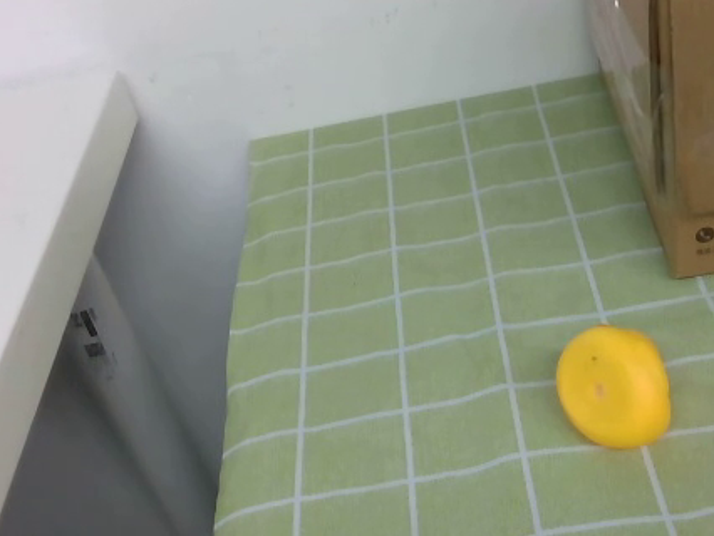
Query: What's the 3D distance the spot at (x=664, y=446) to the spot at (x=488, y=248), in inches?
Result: Just about 7.0 inches.
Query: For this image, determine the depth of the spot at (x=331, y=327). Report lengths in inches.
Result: The camera is 21.0 inches from the spot at (x=331, y=327).
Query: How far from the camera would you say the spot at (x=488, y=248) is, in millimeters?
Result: The camera is 555 millimeters from the spot at (x=488, y=248).
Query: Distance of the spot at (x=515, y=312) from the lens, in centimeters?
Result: 50.5 centimeters from the camera.
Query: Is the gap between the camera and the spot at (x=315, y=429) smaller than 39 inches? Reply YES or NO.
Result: YES.
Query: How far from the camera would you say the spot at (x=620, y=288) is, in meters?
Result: Roughly 0.498 meters.
